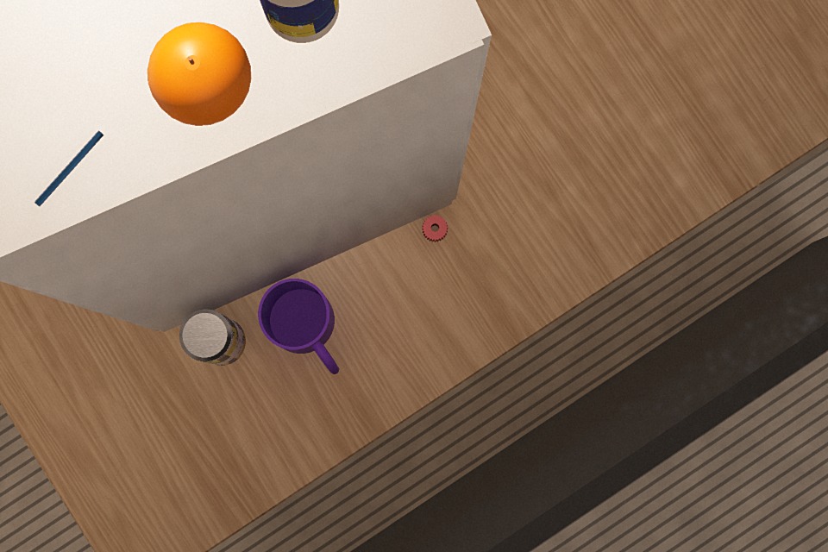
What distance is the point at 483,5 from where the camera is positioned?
1.617m

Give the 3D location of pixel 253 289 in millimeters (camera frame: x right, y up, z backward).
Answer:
(-175, -15, -1560)

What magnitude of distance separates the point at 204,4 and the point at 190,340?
59.9 cm

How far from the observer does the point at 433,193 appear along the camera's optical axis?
1451mm

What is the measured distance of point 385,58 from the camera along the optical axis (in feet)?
2.955

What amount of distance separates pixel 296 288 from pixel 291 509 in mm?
852

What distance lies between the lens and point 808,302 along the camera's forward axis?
4.921 feet

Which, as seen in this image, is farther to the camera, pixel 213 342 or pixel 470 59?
pixel 213 342

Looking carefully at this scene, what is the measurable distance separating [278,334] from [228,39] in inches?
29.59

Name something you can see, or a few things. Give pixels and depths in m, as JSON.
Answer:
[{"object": "mug", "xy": [297, 319], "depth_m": 1.579}]

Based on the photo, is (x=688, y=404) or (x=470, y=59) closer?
(x=470, y=59)

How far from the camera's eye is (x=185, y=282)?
51.49 inches

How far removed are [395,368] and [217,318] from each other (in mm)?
227

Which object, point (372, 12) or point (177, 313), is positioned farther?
point (177, 313)

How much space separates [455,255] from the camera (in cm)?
159.0

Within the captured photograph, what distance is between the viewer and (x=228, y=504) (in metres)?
1.564

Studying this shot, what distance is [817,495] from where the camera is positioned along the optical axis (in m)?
2.340

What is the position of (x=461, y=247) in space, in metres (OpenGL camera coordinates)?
(0.052, 0.031, -1.591)
